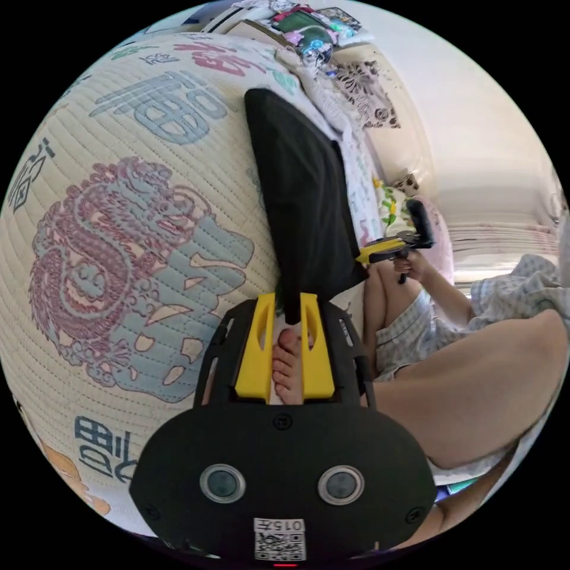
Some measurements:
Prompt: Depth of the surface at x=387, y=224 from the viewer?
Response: Estimated at 80.3 centimetres.

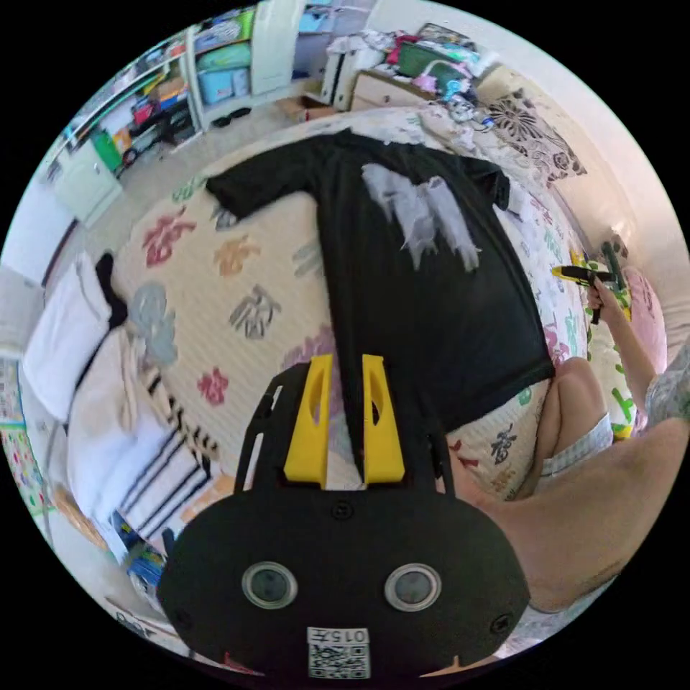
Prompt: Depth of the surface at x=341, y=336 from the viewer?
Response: Estimated at 24.9 centimetres.

